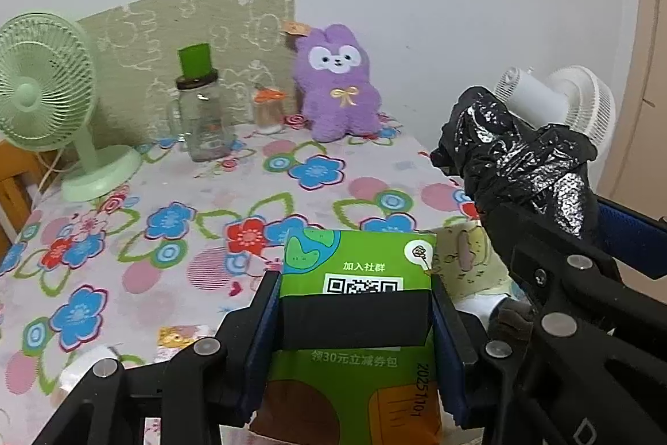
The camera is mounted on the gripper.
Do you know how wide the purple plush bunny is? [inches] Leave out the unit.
4.7
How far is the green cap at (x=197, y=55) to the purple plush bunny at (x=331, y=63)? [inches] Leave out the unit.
8.8
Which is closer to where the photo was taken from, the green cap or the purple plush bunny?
green cap
